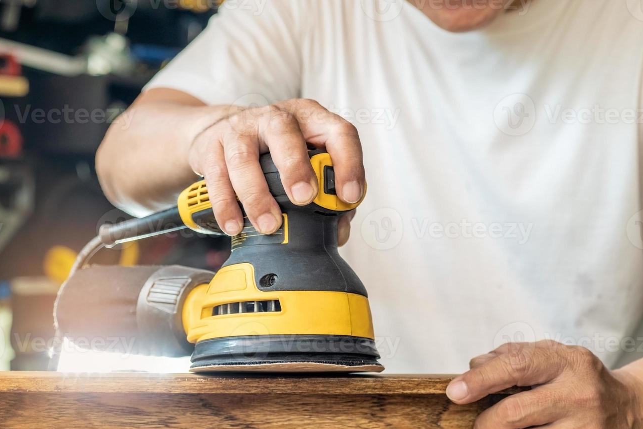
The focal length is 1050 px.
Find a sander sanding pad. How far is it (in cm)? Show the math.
Pixel: (290, 367)
Edge pixels: (190, 369), (382, 367)
Span in pixels = sqrt((382 - 190)^2 + (369 - 367)^2) = 192 px
Actual span ≈ 12.5 cm
Distance = focal length * actual span / span in pixels = 1050 * 12.5 / 192 = 68.4 cm
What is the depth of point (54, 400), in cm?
67.9
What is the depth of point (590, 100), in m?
0.986
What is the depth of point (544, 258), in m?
0.989
